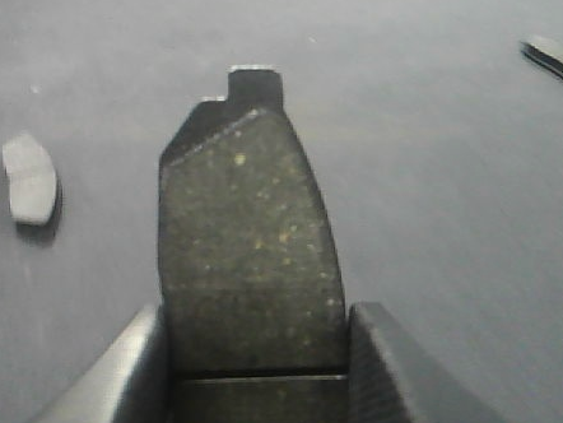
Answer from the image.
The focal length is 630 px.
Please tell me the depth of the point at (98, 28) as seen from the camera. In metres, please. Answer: 0.653 meters
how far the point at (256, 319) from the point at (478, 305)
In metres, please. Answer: 0.317 meters
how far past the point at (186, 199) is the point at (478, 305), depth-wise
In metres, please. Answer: 0.286 meters
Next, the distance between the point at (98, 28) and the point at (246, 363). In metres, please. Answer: 0.607 meters
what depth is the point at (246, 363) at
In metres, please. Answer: 0.120 meters
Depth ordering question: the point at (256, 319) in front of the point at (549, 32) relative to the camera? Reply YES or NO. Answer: YES
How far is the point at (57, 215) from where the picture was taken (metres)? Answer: 0.442 meters
